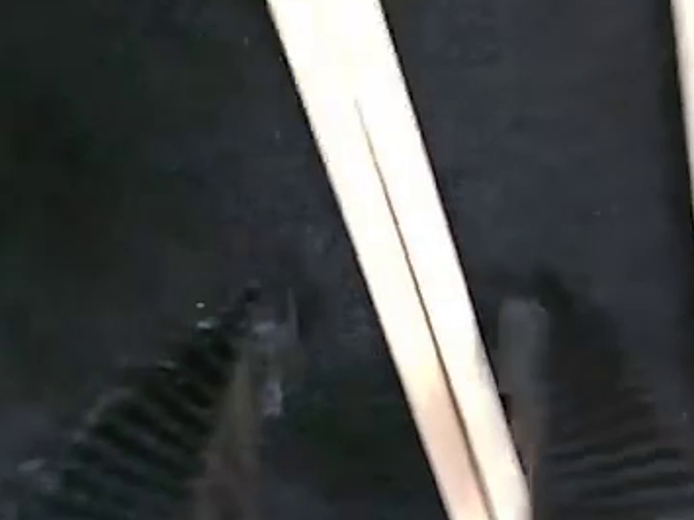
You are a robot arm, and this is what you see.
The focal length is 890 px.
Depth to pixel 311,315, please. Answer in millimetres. Approximately 132 mm.
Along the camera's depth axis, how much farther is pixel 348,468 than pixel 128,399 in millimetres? Roughly 43 mm farther from the camera.
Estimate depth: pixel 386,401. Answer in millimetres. The depth is 140 mm.
